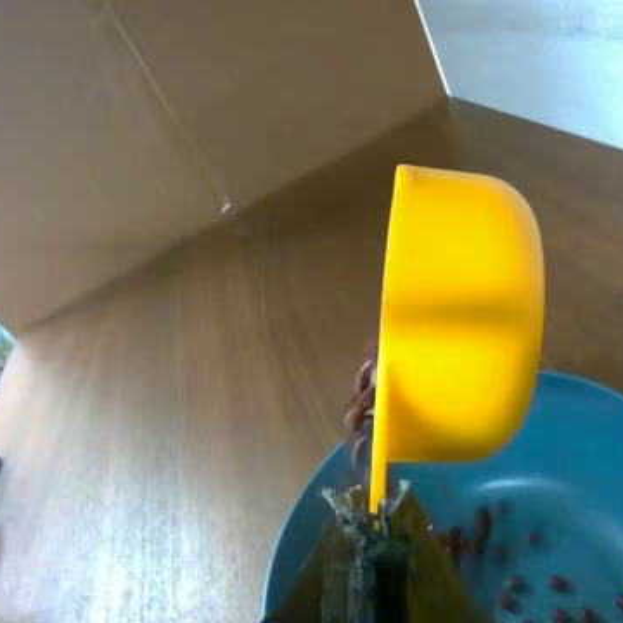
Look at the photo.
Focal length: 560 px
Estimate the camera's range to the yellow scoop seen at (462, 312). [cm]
9.7 cm.
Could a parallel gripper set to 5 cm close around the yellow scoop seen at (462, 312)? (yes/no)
Yes.
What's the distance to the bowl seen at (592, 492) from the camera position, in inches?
9.9 in.
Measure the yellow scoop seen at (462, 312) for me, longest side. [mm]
56 mm.
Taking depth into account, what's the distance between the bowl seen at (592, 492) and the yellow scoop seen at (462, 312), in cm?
19.1 cm.
